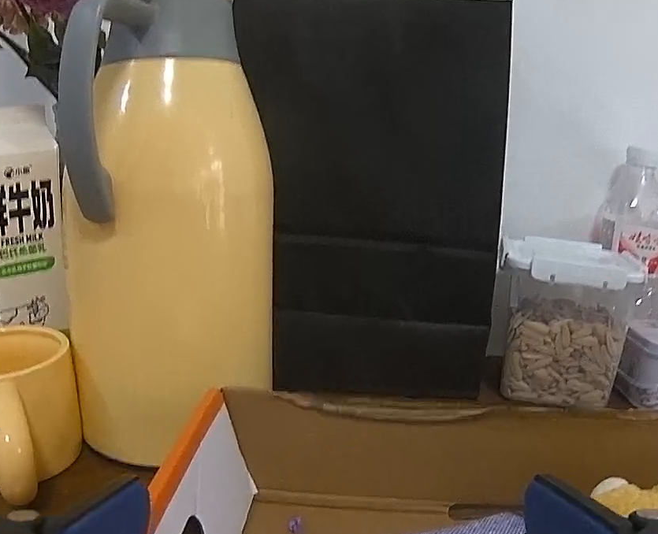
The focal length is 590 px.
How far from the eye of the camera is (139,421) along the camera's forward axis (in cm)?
34.1

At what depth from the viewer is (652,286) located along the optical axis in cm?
51.5

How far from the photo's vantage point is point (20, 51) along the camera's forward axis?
42.5 cm

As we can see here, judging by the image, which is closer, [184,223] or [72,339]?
[184,223]

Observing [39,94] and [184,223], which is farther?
[39,94]

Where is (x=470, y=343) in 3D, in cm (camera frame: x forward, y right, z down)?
(46.8, 11.6, 6.1)

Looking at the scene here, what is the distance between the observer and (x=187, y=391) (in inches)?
13.51

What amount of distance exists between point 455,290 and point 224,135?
8.83 inches

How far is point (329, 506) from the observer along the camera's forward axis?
12.29 inches

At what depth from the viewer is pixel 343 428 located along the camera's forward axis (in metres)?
0.307

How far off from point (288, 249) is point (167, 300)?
0.157 metres

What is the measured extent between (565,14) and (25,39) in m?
0.502

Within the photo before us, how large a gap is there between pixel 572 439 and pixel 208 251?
0.767 ft

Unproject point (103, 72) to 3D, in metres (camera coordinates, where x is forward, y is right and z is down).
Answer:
(0.327, -0.136, -0.122)

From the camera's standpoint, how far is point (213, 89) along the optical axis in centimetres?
33.6

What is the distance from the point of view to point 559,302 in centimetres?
44.2

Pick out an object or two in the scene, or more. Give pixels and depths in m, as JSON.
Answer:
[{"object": "milk carton", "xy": [16, 219], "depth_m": 0.410}, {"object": "open cardboard box", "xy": [421, 439], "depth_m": 0.305}, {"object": "yellow thermos jug", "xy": [169, 219], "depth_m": 0.323}, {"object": "yellow mug", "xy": [8, 408], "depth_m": 0.277}, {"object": "black paper bag", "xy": [390, 187], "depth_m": 0.455}]

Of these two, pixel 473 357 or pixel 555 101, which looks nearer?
pixel 473 357
